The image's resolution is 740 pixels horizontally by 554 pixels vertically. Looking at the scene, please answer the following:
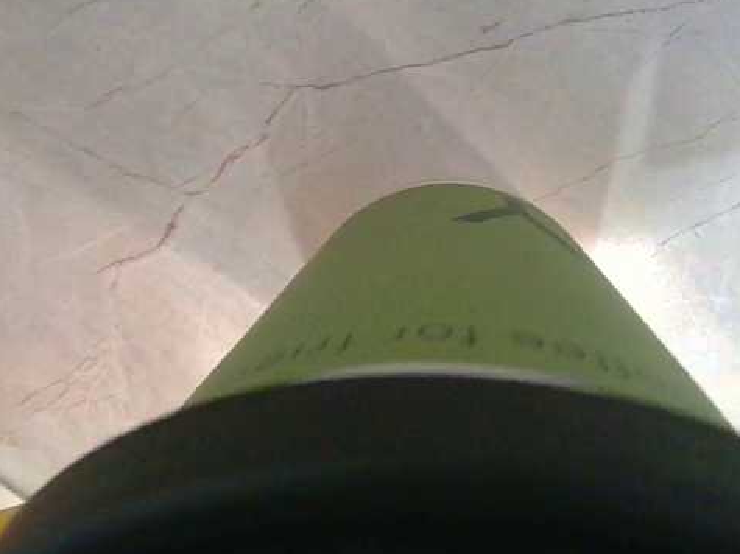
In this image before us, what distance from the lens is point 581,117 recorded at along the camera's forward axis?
127mm

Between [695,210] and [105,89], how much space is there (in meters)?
0.133

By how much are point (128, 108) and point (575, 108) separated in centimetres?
9.7

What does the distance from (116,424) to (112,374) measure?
0.017 metres

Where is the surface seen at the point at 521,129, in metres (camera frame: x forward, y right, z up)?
(0.129, 0.032, 0.031)

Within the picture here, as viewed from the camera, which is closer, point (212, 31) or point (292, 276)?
point (212, 31)

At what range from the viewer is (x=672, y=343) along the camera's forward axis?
0.476ft

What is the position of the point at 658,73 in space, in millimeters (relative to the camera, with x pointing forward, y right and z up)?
(121, 59, 41)

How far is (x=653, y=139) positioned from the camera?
12.6 cm

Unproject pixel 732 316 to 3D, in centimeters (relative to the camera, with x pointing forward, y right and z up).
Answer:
(14.0, 8.7, -0.9)

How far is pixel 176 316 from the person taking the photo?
160mm

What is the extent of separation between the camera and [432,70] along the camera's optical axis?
0.416ft

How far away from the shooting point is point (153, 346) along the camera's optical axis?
16.4cm

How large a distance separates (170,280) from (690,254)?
0.125 meters

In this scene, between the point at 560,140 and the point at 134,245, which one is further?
the point at 134,245

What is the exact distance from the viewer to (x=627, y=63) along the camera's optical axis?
0.121 metres

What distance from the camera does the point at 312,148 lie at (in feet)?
0.450

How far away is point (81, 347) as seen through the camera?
167 mm

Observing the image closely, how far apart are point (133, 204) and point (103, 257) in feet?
0.056

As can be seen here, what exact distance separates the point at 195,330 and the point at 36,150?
0.055 meters

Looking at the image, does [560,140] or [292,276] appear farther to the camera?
[292,276]
